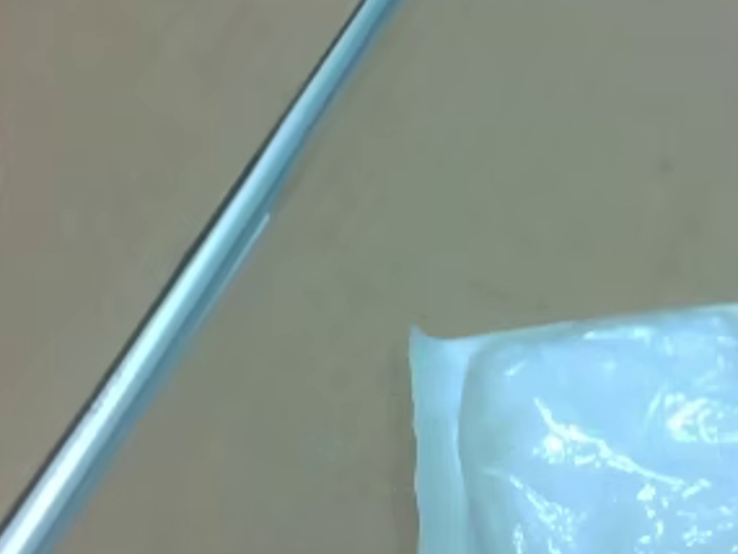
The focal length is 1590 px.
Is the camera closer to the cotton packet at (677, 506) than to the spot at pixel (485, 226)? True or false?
True.
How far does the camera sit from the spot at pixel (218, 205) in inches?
12.4
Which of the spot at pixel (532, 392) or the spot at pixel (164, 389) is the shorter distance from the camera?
spot at pixel (532, 392)
